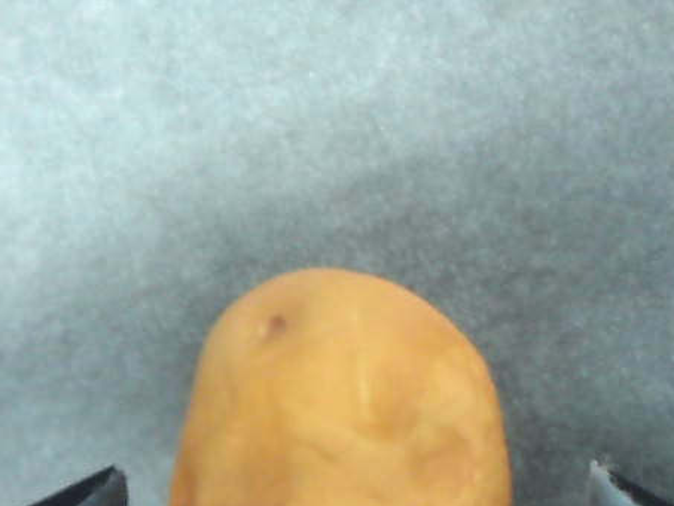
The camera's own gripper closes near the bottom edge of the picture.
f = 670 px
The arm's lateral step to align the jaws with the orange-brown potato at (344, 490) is 0.003 meters to the left.
